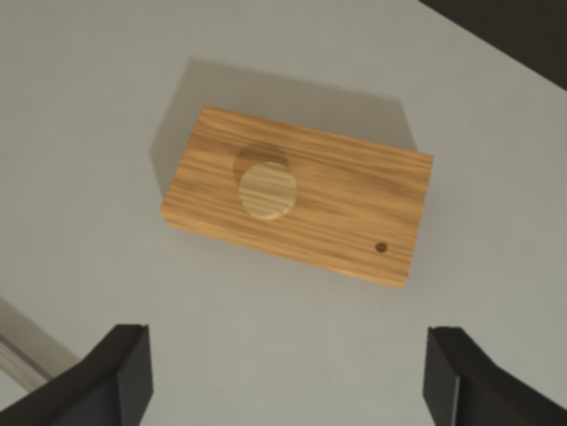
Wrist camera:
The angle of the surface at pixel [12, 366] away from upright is 90°.
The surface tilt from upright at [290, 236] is 90°.
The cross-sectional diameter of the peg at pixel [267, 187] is 3.8cm.
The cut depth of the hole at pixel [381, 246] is 0.6cm.
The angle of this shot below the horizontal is 67°.
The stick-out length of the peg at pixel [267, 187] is 0.9cm.
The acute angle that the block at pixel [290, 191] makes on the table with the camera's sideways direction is 17°.
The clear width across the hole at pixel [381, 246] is 0.8cm.
